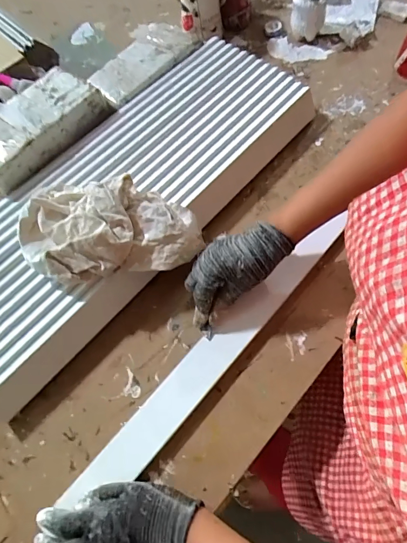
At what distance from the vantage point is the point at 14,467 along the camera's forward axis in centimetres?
44.0

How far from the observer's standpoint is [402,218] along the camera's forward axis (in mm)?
203

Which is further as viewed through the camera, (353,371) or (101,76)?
(101,76)

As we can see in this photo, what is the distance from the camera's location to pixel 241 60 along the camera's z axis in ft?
2.07

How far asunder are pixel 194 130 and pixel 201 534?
52.8cm

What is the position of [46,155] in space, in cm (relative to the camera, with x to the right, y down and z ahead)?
(-24.2, -17.9, 55.3)

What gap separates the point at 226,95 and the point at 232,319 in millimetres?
383

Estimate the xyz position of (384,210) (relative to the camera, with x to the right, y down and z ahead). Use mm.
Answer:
(113, -38, 225)

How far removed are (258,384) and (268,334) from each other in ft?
0.21

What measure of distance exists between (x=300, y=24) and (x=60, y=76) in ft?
1.43

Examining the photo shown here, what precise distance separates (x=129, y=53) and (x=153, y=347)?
52.0 centimetres

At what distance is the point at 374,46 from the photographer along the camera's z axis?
0.68 m

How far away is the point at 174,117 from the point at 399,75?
406 mm

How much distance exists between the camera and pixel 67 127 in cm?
55.3

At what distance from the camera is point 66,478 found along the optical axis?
427mm

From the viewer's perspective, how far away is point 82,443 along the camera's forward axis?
0.44 meters

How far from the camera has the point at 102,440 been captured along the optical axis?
1.450ft

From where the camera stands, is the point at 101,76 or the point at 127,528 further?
the point at 101,76

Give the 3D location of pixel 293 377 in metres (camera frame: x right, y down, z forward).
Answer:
(0.111, 0.132, 0.447)

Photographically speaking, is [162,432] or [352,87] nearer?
[162,432]

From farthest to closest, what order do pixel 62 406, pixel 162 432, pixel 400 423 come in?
pixel 62 406, pixel 162 432, pixel 400 423

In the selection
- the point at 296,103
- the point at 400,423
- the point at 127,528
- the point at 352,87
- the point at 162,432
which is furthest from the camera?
the point at 352,87

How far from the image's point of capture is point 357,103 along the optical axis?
24.76 inches
